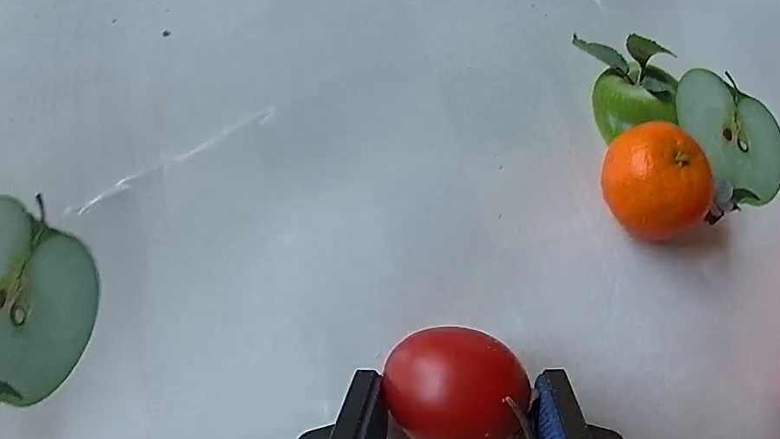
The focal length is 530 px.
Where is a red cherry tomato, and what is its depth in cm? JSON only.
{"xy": [448, 381], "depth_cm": 11.1}
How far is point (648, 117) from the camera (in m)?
0.179
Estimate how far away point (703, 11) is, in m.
0.203
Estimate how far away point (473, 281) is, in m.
0.147
